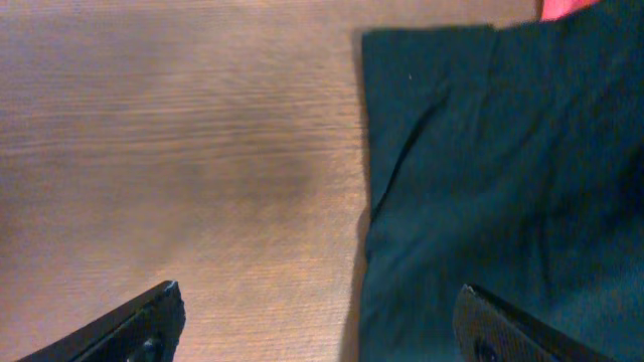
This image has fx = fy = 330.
Checking the spot at pixel (288, 60) against the spot at pixel (517, 222), the farther from the camera turns out to be the spot at pixel (288, 60).
Checking the spot at pixel (559, 79) against the spot at pixel (24, 330), the farther from the camera turns out to be the spot at pixel (559, 79).
Checking the spot at pixel (576, 270) against the spot at pixel (461, 307), the farther from the camera turns out to be the spot at pixel (576, 270).
Along the camera's viewing axis, the spot at pixel (243, 297) is eighteen centimetres out.
The distance from the spot at pixel (576, 270) to the spot at pixel (288, 60) is twenty-one centimetres.
